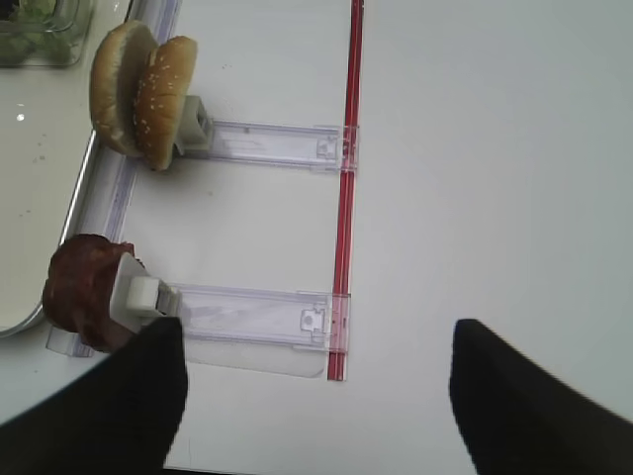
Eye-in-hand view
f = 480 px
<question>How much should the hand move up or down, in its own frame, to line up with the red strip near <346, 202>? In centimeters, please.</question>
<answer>4.3 centimeters down</answer>
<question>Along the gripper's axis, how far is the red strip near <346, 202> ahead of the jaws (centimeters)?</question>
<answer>23.8 centimeters</answer>
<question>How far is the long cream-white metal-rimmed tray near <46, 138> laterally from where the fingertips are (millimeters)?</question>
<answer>206 millimeters left</answer>
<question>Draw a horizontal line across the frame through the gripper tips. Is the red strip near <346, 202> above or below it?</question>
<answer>Above</answer>
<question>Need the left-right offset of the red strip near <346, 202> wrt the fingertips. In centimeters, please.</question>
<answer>2.2 centimeters right</answer>
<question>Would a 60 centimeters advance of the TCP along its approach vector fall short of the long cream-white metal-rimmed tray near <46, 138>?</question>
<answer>No</answer>
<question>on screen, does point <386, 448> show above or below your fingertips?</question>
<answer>Below</answer>
